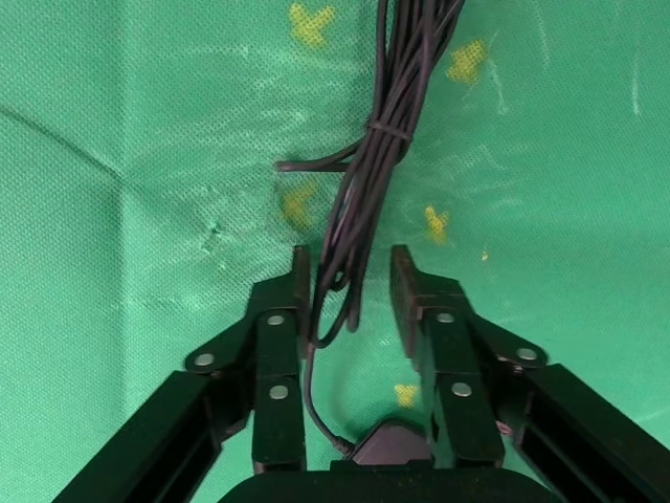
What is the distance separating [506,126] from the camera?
16.7 cm

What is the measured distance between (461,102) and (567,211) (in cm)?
6.6

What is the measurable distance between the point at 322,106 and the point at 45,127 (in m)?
0.086

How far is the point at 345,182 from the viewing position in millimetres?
150

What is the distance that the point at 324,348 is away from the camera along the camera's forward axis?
0.182 m

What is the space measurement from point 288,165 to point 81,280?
3.18 inches

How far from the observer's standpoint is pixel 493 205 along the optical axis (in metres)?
0.177

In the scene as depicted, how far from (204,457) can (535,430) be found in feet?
0.214

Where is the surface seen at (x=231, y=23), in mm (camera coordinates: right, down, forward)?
(-31, -69, 137)

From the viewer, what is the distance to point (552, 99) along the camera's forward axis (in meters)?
0.168

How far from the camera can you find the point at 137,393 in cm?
17.1

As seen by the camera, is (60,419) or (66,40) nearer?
(66,40)

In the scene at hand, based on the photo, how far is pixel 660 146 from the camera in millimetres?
184

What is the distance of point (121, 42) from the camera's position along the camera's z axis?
13.2cm

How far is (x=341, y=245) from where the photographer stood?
0.478 feet

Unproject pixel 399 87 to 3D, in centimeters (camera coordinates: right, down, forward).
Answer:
(2.0, -5.1, 14.2)

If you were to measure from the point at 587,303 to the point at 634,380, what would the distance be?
0.059 meters

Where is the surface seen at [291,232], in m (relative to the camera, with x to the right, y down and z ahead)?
(-0.016, -0.007, 0.163)

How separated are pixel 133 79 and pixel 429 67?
3.55 inches

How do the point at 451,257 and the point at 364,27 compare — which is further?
the point at 451,257

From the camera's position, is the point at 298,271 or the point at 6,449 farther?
the point at 6,449
